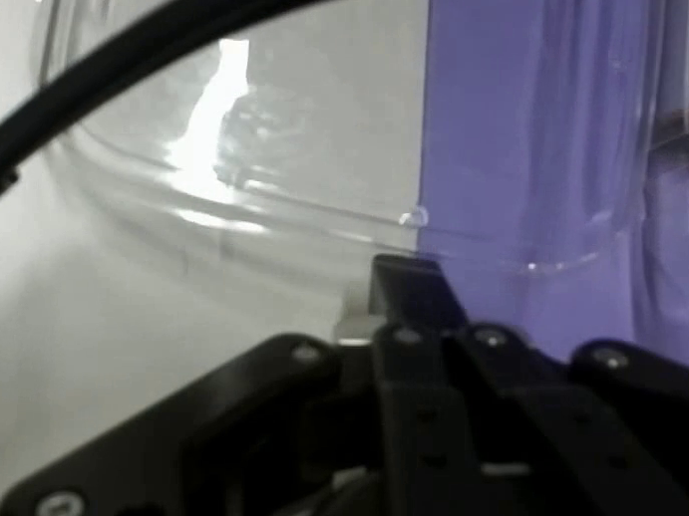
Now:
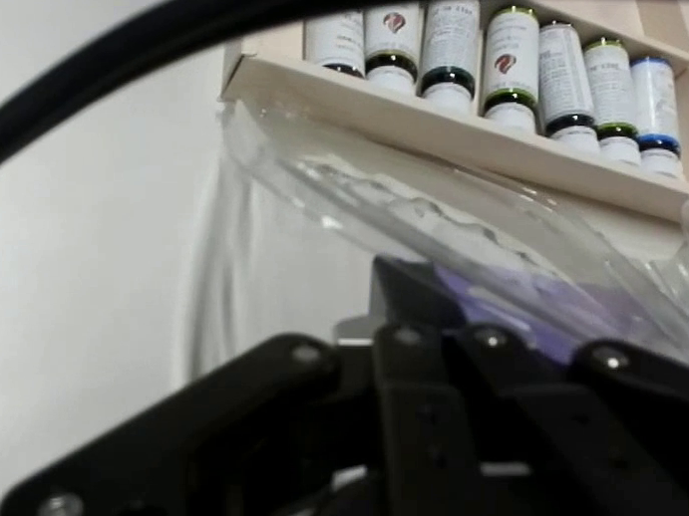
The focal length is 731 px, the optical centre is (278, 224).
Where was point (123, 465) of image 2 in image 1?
on the gripper
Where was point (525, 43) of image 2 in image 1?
out of view
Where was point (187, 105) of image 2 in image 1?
out of view
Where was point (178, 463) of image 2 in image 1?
on the gripper
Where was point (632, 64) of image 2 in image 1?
out of view
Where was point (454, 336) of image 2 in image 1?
on the gripper
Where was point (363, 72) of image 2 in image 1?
out of view
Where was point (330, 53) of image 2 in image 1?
out of view
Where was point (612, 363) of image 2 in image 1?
on the gripper
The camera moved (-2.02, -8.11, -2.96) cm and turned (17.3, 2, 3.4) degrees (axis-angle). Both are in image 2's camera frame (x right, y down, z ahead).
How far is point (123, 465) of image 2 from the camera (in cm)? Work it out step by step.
Match in image 1: it moves with the camera, so can't triangulate
Estimated depth: about 9.3 cm
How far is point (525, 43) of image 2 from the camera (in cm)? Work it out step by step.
Match in image 1: out of view, so can't triangulate
Estimated depth: about 33.2 cm
